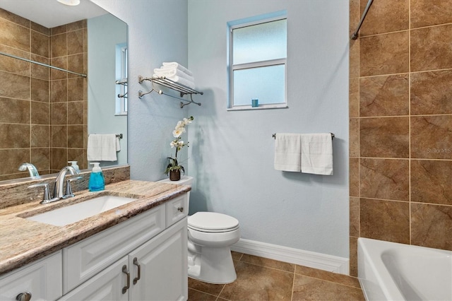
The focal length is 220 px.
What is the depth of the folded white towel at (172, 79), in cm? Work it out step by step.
Endpoints: (153, 75), (194, 88)
Actual size: about 36.6 cm
Apparent size = sqrt((194 - 153)^2 + (88 - 75)^2) = 43 px
Depth = focal length * actual size / apparent size = 220 * 36.6 / 43 = 187.3 cm
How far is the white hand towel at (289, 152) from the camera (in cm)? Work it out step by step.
Endpoints: (287, 133), (287, 171)
Actual size: about 33.6 cm
Apparent size = 171 - 133 = 38 px
Depth = focal length * actual size / apparent size = 220 * 33.6 / 38 = 194.5 cm
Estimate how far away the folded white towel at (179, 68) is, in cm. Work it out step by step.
Endpoints: (162, 64), (192, 73)
Actual size: about 26.4 cm
Apparent size = sqrt((192 - 162)^2 + (73 - 64)^2) = 31 px
Depth = focal length * actual size / apparent size = 220 * 26.4 / 31 = 187.4 cm
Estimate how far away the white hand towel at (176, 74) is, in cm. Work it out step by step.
Endpoints: (154, 69), (194, 79)
Actual size: about 33.6 cm
Apparent size = sqrt((194 - 154)^2 + (79 - 69)^2) = 41 px
Depth = focal length * actual size / apparent size = 220 * 33.6 / 41 = 180.3 cm
